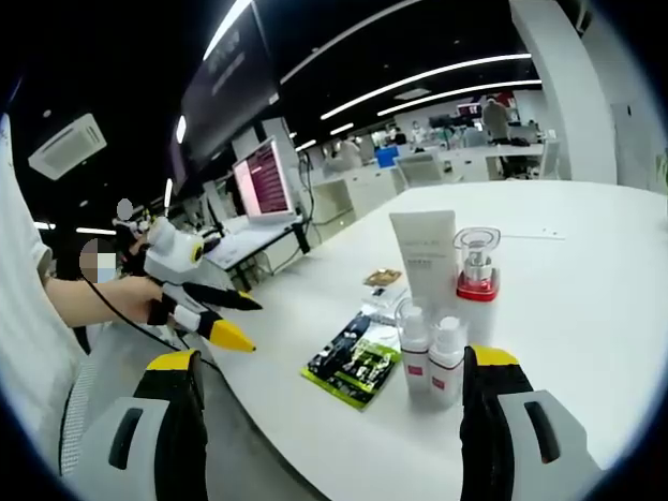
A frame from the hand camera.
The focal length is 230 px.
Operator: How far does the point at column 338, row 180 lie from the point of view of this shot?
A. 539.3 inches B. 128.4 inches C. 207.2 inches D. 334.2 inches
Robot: B
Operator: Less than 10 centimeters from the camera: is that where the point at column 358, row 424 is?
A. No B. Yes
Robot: A
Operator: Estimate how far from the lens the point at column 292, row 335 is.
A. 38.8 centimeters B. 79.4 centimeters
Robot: A
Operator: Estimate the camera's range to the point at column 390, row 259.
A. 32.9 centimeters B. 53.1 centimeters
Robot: B
